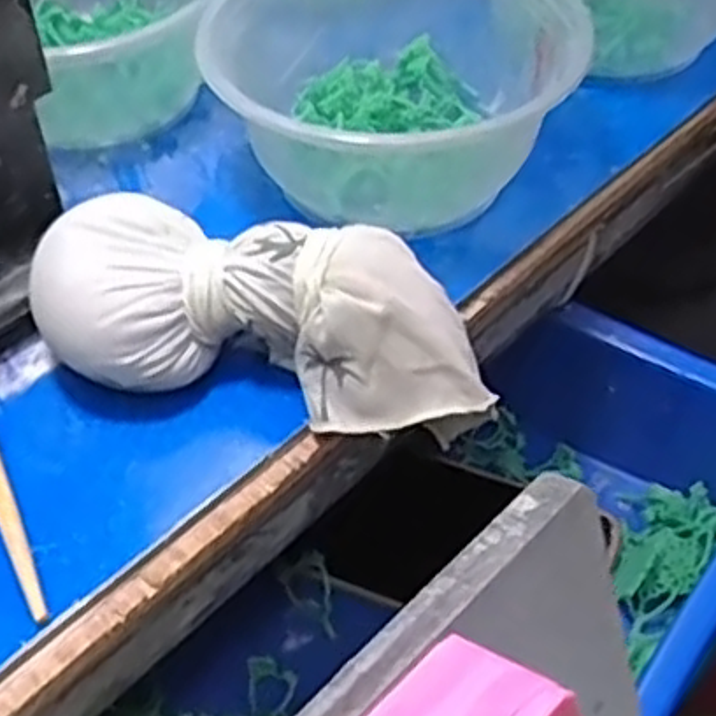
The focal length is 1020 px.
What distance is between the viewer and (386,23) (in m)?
0.429

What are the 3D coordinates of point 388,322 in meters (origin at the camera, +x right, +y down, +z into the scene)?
(0.009, -0.010, 0.306)

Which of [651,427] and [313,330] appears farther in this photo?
[651,427]

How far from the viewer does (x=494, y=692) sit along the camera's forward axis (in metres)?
0.129

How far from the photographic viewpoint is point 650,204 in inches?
17.67

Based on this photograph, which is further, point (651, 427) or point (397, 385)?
point (651, 427)

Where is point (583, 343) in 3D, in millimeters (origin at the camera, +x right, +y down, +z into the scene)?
(95, -6, 437)

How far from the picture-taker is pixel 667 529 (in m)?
0.427

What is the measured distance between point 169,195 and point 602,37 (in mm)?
196

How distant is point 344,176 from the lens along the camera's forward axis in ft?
1.206

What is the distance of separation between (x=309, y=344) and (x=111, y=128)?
0.164 metres

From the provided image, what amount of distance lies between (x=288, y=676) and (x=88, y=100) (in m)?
0.244

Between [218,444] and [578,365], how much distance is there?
0.191 meters

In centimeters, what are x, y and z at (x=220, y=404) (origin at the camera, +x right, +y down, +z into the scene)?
(-4.4, 1.5, 32.7)

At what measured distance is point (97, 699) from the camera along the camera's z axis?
0.299 m

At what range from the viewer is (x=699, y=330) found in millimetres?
1159

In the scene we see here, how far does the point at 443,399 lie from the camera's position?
0.316m

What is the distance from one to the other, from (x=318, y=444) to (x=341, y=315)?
0.044 metres

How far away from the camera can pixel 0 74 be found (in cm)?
30.3

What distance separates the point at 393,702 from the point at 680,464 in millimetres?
342
